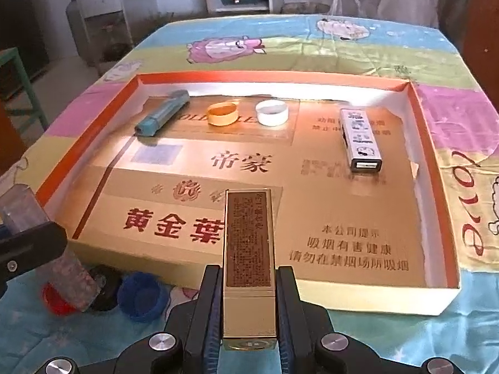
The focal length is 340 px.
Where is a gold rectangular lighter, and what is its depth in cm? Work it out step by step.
Pixel: (250, 281)
Edge pixels: (223, 269), (274, 269)
Apparent span = 274 - 223 = 51 px
Actual span ≈ 1.7 cm
Depth = focal length · actual span / apparent span = 340 · 1.7 / 51 = 11.3 cm
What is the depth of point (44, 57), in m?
2.351
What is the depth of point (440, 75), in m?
0.382
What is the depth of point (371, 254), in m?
0.209
